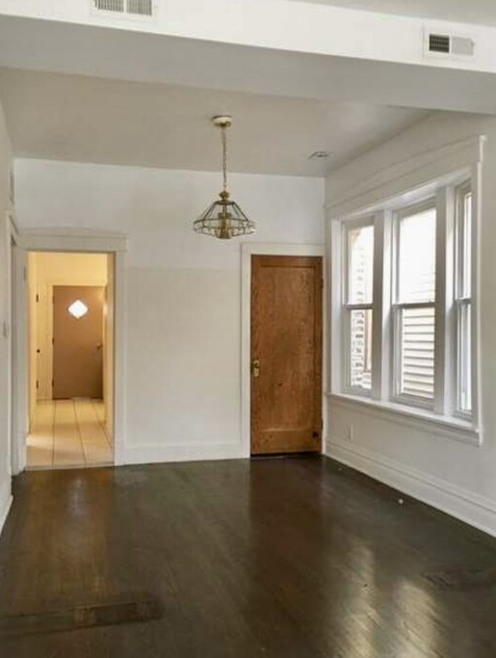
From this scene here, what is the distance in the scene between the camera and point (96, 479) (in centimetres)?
576

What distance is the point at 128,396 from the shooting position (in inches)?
249

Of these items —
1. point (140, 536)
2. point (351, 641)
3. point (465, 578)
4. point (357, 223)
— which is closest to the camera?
point (351, 641)

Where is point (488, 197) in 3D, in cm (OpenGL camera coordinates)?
(156, 85, -427)

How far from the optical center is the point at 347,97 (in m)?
3.68

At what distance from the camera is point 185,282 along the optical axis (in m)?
6.53

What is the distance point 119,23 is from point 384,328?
143 inches

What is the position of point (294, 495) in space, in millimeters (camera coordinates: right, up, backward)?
(370, -1333, -5186)

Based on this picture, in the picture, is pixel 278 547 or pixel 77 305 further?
pixel 77 305

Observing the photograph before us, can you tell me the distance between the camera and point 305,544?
399 cm

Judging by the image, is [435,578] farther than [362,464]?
No

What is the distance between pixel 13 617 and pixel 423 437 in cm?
319

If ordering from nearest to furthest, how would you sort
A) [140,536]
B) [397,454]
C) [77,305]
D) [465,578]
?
1. [465,578]
2. [140,536]
3. [397,454]
4. [77,305]

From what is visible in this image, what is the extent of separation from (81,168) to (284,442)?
11.1ft

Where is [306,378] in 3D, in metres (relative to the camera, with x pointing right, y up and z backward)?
(0.62, -0.52, -6.91)

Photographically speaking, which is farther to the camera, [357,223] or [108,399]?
[108,399]

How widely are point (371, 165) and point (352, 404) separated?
2.20 meters

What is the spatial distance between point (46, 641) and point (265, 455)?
4.11 metres

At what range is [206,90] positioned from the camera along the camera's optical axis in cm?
431

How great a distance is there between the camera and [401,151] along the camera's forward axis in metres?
5.28

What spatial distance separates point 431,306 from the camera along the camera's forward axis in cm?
512

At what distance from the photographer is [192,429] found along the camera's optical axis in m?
6.52

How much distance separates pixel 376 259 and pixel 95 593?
12.5 feet
